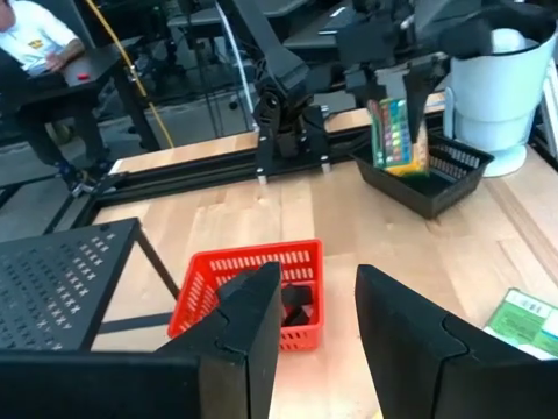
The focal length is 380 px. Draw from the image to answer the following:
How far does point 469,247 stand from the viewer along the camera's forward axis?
42.5 centimetres

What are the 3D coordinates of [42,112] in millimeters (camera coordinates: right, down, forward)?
(-1199, -492, 1899)

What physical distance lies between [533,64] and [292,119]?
311mm

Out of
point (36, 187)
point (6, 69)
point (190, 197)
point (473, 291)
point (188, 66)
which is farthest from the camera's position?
point (188, 66)

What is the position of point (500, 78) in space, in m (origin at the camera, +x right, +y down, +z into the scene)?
(0.250, -0.148, 0.423)

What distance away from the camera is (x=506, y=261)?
40.0 centimetres

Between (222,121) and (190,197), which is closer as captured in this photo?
(190,197)

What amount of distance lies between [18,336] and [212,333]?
27.0 cm

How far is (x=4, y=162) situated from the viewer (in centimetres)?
319.9

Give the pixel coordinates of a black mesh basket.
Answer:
(426, 185)

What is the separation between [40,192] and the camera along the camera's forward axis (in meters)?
2.62

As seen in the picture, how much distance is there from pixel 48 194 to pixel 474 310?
9.282ft

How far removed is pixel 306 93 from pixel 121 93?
71.42 inches

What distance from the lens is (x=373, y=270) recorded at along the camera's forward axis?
10.0 centimetres

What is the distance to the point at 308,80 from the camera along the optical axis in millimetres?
509

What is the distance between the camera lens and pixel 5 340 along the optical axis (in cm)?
26.2

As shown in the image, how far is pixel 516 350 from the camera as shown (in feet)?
0.20
